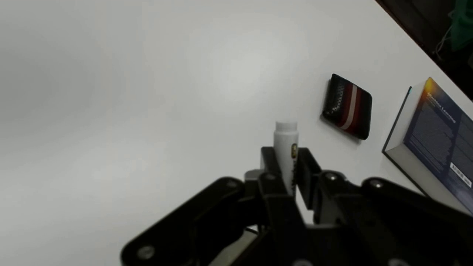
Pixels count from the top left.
- the wallet at pixel (347, 107) width (real): 9.0 centimetres.
- depth at the wallet at pixel (347, 107): 47.0 centimetres.
- the book at pixel (436, 136) z-depth: 51.3 centimetres.
